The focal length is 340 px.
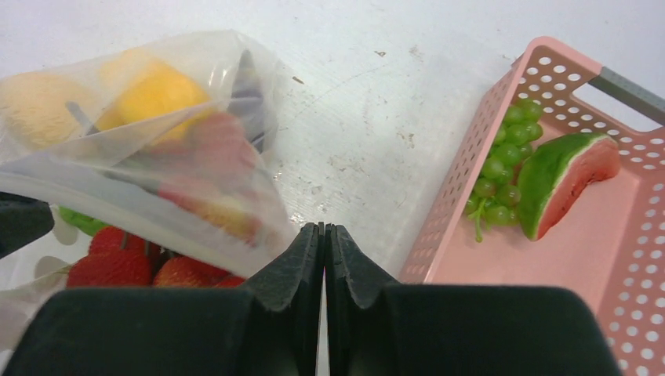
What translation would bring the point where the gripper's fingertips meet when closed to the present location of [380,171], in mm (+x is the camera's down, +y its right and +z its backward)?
(-34, 52, -182)

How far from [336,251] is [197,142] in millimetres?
189

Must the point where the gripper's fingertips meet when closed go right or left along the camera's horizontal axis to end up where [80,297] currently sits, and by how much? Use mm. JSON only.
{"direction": "left", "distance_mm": 21}

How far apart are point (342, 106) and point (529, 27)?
243mm

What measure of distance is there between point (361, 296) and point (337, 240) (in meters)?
0.04

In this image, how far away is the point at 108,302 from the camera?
0.105 feet

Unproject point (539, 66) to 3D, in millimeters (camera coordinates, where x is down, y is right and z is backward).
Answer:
(-108, 188, -302)

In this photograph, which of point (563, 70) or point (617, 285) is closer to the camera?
point (563, 70)

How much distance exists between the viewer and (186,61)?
0.32 metres

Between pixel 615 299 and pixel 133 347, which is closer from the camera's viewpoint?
pixel 133 347

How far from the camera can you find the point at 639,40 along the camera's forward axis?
39.9cm

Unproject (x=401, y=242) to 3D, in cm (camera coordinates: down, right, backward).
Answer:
(5.2, 6.7, -32.1)

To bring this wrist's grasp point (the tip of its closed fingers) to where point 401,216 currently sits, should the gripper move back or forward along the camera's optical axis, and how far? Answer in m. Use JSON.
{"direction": "forward", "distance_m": 0.176}

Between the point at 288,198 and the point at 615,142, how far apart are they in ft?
1.02

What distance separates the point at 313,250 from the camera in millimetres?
108

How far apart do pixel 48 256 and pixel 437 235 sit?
325mm

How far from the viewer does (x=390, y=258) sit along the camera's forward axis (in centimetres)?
31.8

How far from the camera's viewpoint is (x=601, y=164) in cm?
32.4

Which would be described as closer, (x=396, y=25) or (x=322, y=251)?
(x=322, y=251)

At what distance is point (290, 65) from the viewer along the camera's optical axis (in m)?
0.34

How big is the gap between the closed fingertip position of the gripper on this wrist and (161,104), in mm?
176

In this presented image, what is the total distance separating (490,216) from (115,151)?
29.6 centimetres

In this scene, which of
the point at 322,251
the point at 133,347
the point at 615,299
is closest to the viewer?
the point at 133,347

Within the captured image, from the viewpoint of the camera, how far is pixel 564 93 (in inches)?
12.39

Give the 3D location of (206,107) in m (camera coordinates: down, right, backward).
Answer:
(-0.064, -0.099, -0.273)

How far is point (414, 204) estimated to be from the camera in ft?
1.08

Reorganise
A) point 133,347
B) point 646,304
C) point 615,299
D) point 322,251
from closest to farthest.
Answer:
point 133,347 → point 322,251 → point 646,304 → point 615,299
